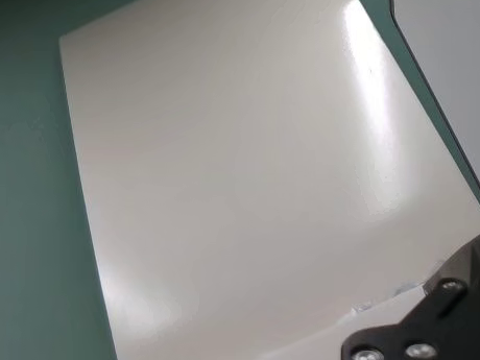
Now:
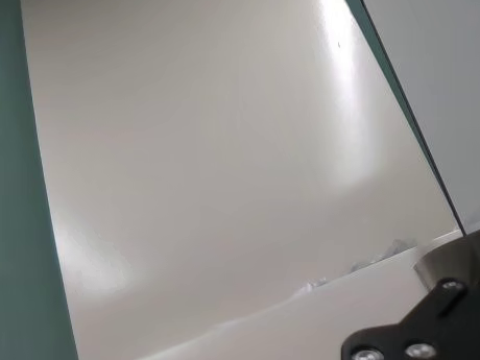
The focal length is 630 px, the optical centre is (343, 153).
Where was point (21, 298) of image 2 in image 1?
[67, 338]
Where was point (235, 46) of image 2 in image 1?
[268, 78]
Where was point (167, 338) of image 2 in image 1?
out of view
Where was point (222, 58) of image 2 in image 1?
[256, 91]
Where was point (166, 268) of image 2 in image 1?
[209, 301]
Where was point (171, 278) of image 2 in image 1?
[215, 310]
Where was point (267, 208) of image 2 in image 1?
[307, 236]
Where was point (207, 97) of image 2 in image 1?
[242, 130]
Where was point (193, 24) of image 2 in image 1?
[226, 60]
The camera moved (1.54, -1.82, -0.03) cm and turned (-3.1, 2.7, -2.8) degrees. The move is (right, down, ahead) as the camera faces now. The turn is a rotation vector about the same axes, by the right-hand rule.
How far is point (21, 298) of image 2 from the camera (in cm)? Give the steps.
Same point in image 1: (67, 338)
Lens distortion: small
Corrected for the turn = (67, 338) rotated by (3.1, -2.7, 2.8) degrees = (27, 291)
Shift in y = 291 − 298 = -7 px, too small to triangulate
Depth ≈ 145.5 cm
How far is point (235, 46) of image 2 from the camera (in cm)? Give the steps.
Same point in image 1: (268, 78)
Lens distortion: small
Corrected for the turn = (268, 78) rotated by (3.1, -2.7, 2.8) degrees = (242, 38)
Shift in y = 38 − 46 = -8 px, too small to triangulate
Depth ≈ 153.0 cm
